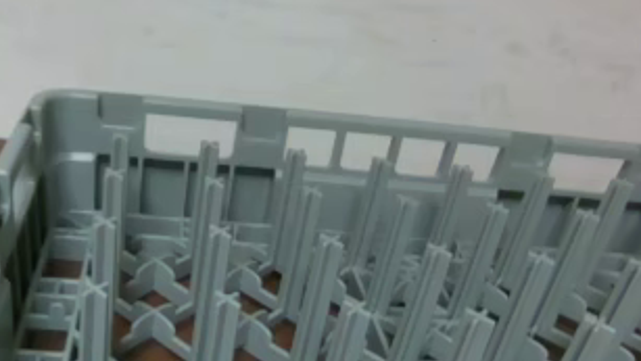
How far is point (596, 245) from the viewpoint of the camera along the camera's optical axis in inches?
19.22

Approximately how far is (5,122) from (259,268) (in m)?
0.287

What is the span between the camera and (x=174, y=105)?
1.443 feet

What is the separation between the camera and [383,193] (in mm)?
453

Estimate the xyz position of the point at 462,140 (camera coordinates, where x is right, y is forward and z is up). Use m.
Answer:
(0.094, 0.494, 0.026)

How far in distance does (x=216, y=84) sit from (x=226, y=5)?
65 millimetres

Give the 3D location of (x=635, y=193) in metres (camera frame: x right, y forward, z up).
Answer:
(0.219, 0.525, -0.011)

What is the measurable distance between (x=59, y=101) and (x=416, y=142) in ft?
0.922

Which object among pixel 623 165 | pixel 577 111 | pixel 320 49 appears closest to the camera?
pixel 623 165

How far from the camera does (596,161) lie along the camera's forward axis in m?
0.567

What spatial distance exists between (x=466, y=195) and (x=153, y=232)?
0.735 ft

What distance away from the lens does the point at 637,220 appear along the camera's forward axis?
535mm

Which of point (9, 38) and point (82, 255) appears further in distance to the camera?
point (9, 38)

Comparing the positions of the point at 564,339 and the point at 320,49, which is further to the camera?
the point at 320,49

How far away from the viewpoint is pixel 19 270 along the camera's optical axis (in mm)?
335

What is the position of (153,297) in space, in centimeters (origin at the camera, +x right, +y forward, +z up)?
(-10.2, 40.0, -7.1)

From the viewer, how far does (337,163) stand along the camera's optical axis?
48.4cm

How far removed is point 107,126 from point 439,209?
24.2cm

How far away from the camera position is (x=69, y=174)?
438 mm

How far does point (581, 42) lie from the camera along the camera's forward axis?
611 mm

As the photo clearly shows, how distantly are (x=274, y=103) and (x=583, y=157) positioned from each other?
0.805 ft

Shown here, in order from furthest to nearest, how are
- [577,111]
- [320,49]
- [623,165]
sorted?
[577,111] > [320,49] > [623,165]

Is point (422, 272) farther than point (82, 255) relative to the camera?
No
